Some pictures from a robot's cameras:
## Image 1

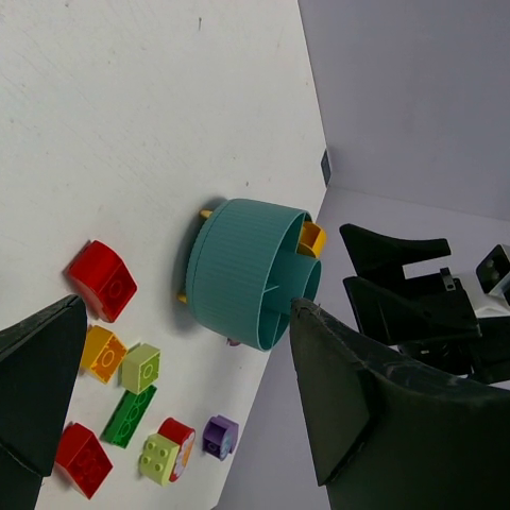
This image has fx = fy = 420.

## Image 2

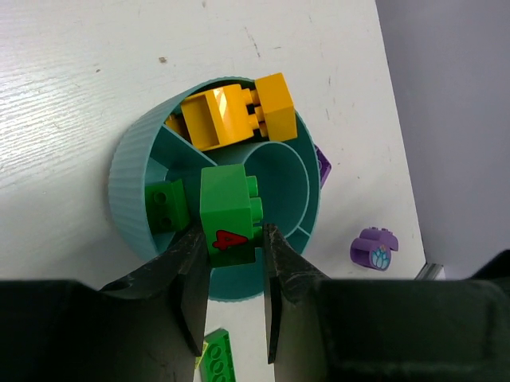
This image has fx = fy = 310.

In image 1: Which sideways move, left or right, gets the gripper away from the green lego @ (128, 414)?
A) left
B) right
B
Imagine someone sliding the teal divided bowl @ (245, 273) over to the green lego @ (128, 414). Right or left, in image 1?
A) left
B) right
A
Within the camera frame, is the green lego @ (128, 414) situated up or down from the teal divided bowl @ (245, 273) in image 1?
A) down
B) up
A
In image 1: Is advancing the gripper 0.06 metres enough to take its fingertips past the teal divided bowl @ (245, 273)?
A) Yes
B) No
B
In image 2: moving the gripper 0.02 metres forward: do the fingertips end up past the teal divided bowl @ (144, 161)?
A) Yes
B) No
B
